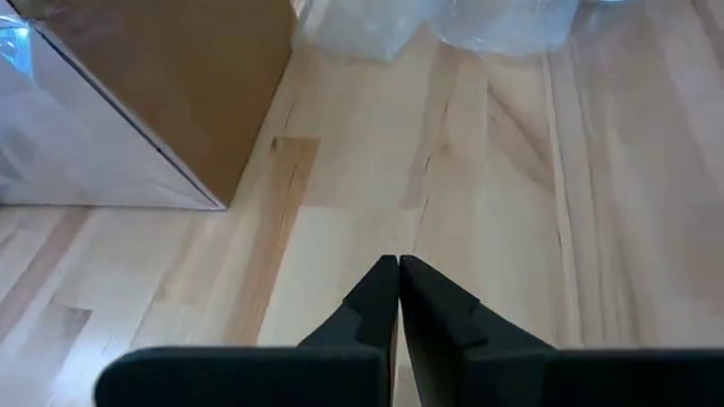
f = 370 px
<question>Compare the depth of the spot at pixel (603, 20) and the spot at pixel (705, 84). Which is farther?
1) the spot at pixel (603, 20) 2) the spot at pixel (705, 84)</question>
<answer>1) the spot at pixel (603, 20)</answer>
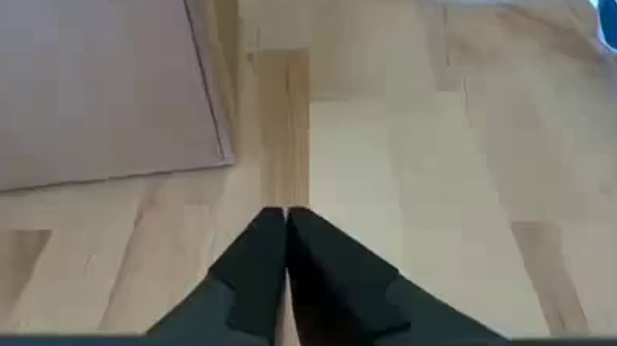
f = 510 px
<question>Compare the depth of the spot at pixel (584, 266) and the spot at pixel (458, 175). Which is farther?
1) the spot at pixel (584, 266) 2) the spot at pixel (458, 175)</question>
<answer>2) the spot at pixel (458, 175)</answer>
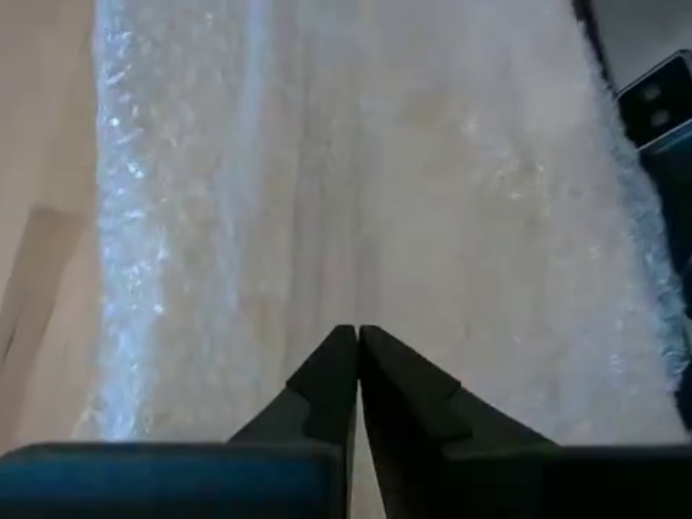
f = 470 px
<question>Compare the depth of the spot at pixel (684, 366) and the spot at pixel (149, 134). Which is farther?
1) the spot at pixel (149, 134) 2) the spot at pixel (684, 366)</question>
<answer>2) the spot at pixel (684, 366)</answer>
